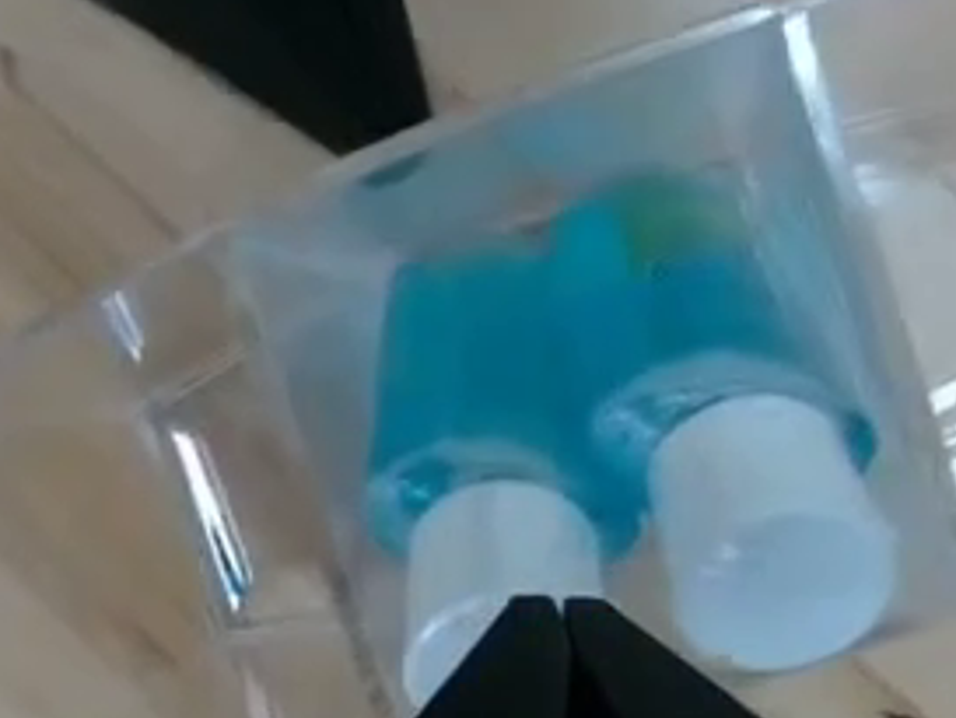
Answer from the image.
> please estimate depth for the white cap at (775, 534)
The white cap at (775, 534) sits about 11.1cm away.
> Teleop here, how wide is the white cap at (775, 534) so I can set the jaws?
I'd put it at 2.1cm.
